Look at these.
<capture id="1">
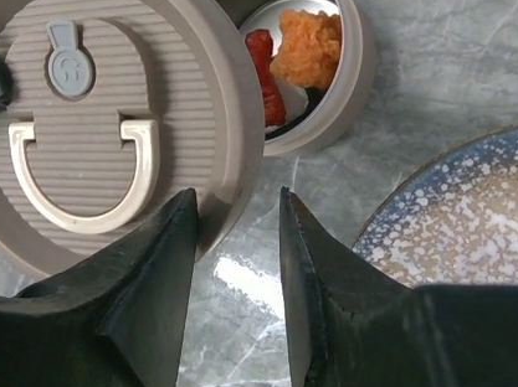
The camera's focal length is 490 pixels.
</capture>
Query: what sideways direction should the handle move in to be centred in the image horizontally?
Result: right
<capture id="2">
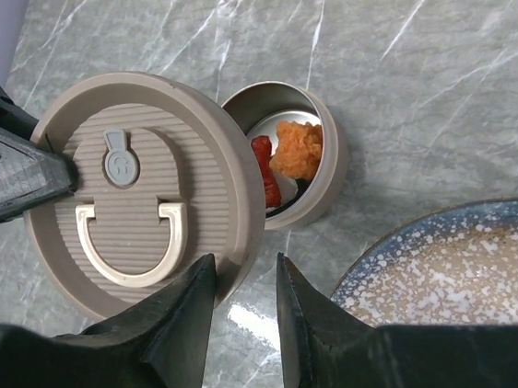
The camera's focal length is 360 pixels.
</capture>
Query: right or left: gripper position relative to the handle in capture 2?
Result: right
